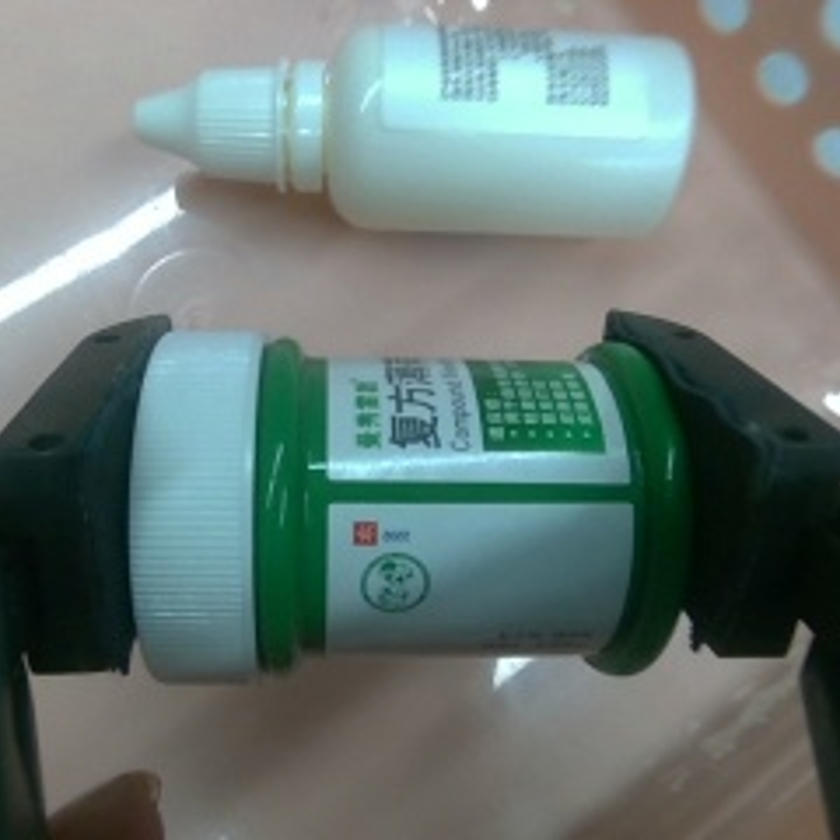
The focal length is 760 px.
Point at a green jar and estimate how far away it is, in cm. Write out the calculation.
Position in the image: (393, 505)
Edge pixels: (131, 507), (687, 507)
Apparent size = 687 - 131 = 556 px
Real size ≈ 5.0 cm
Distance from the camera = focal length · real size / apparent size = 760 · 5.0 / 556 = 6.8 cm
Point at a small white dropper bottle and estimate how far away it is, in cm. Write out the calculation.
Position in the image: (460, 131)
Edge pixels: (134, 118), (690, 138)
Apparent size = √((690 - 134)² + (138 - 118)²) = 556 px
Real size ≈ 8.4 cm
Distance from the camera = focal length · real size / apparent size = 760 · 8.4 / 556 = 11.5 cm
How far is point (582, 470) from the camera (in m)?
0.07
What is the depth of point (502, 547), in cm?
7.0
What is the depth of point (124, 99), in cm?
13.8
